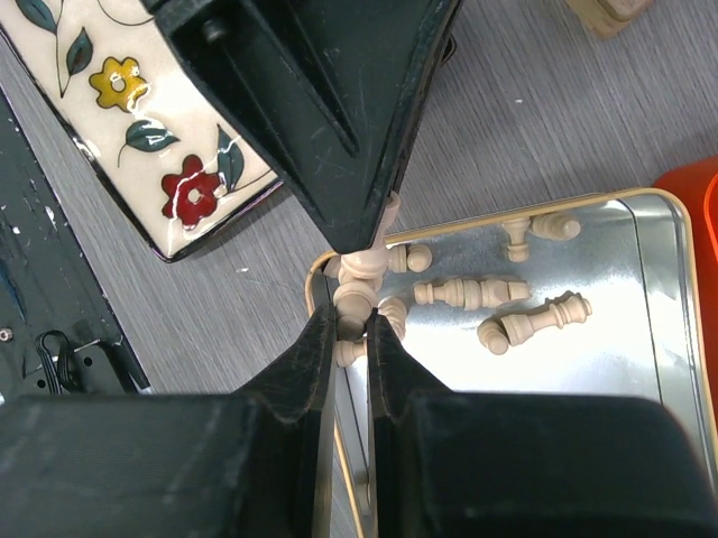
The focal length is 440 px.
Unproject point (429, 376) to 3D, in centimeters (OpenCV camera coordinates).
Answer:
(1.4, 2.2, 9.2)

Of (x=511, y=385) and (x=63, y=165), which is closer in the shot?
(x=511, y=385)

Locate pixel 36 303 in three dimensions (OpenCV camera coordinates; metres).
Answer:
(-0.223, 0.024, 0.299)

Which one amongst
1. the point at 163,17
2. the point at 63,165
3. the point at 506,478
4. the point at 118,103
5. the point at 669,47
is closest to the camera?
the point at 506,478

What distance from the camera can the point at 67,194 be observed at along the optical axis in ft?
0.95

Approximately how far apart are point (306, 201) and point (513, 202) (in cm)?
16.6

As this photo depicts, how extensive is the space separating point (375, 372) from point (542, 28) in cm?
23.8

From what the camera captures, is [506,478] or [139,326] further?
[139,326]

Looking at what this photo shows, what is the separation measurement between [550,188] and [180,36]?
21.7 centimetres

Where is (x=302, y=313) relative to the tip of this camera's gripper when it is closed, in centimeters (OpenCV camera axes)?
(-3.4, 1.0, 13.0)

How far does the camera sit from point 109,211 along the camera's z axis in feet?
0.94

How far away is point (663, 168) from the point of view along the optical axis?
0.803ft

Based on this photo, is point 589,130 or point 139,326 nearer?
point 589,130

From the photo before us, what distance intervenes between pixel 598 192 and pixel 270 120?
20.9 centimetres

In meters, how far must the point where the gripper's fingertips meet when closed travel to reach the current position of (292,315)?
0.14

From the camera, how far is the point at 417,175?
0.856 ft

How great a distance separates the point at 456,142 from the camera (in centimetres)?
25.6

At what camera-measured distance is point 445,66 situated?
252 millimetres

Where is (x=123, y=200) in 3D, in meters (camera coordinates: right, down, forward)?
(-0.143, -0.041, 0.263)

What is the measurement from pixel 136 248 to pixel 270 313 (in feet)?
0.33

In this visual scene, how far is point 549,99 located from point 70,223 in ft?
1.02

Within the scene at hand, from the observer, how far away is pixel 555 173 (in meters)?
0.25

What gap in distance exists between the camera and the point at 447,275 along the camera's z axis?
262 mm

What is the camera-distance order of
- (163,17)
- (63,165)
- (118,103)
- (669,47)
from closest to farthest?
1. (163,17)
2. (669,47)
3. (118,103)
4. (63,165)

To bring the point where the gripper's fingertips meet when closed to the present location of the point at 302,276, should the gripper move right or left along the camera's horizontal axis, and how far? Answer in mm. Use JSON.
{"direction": "left", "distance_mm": 34}

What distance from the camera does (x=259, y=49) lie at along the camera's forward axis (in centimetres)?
10.6

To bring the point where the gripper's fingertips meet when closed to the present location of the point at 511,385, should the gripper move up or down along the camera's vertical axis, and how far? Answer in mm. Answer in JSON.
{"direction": "down", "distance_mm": 52}
